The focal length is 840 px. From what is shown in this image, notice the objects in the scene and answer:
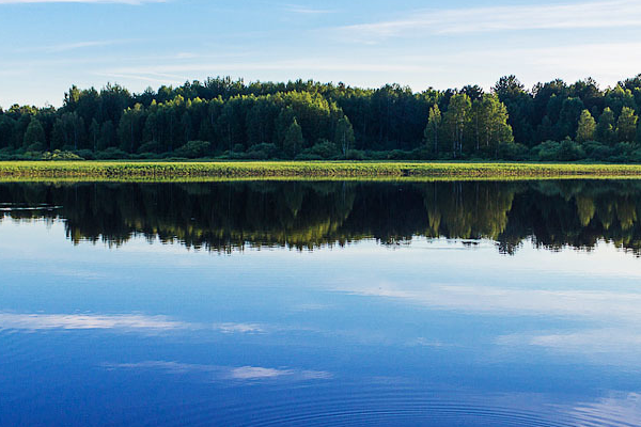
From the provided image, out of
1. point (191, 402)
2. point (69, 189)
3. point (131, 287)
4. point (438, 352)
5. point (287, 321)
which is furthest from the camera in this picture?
point (69, 189)

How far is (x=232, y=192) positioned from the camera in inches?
2342

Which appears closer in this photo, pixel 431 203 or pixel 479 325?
pixel 479 325

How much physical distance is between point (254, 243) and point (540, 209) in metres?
20.8

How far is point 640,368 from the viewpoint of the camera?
1309cm

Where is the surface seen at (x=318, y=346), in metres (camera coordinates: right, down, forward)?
(-0.01, 2.31, 14.75)

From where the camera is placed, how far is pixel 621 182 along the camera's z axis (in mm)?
76421

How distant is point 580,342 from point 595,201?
38.3 m

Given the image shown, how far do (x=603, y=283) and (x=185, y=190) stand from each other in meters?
44.1

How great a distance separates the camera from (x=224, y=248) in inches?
1117

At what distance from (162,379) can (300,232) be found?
20.6m

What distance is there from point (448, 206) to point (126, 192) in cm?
2333

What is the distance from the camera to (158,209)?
145ft

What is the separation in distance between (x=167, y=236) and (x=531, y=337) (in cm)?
1914

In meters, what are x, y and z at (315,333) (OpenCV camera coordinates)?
(-0.07, 2.23, 15.76)

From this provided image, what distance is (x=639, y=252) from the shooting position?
26.9m

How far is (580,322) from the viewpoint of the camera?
16.4 m

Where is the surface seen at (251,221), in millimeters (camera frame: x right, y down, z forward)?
(-3030, 349, 37895)

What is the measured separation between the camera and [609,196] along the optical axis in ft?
180

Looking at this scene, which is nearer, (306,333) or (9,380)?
(9,380)

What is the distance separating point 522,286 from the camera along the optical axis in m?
20.6

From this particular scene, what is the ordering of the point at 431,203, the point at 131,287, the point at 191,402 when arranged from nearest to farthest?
the point at 191,402, the point at 131,287, the point at 431,203

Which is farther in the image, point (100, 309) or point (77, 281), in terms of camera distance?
point (77, 281)
